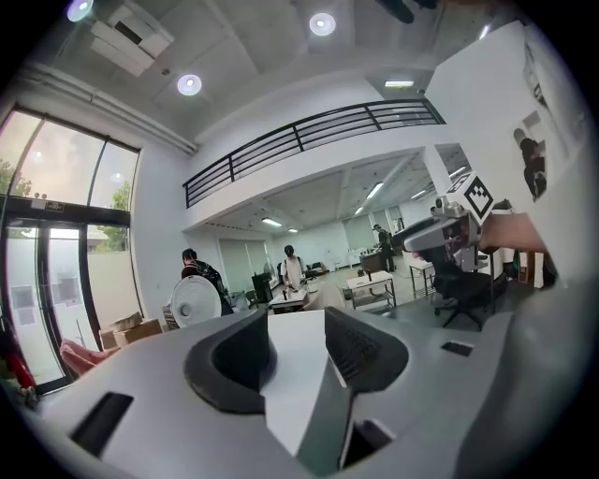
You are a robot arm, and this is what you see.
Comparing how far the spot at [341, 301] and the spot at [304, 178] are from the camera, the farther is the spot at [304, 178].
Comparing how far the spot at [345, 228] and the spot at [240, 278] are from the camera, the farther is the spot at [345, 228].
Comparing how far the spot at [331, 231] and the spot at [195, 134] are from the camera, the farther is the spot at [331, 231].
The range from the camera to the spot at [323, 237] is 4.69 metres.
